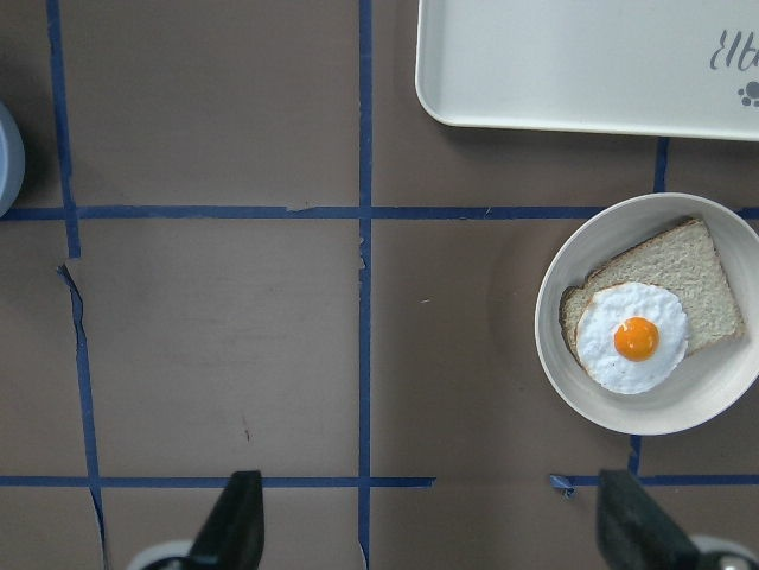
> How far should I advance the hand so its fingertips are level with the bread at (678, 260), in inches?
Around 11.4 in.
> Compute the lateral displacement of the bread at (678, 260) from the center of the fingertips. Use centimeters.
Right 22.3 cm.
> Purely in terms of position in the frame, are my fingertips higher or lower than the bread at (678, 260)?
Lower.
